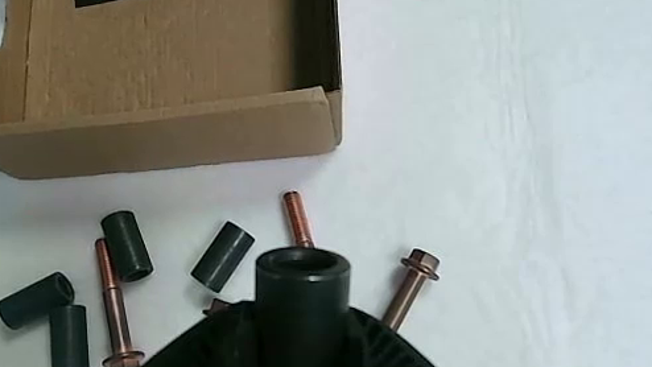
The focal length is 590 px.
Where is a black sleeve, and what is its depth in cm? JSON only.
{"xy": [301, 305], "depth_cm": 12.5}
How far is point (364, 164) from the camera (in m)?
0.311
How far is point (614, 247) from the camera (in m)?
0.287
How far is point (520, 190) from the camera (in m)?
0.298
